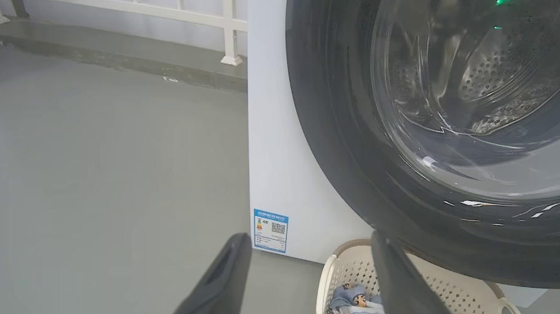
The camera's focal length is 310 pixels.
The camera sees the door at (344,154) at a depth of 42.8cm.
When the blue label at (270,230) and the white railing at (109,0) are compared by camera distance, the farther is the white railing.
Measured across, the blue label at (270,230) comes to 6.5cm.
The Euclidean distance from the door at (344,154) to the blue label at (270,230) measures 24.4cm.
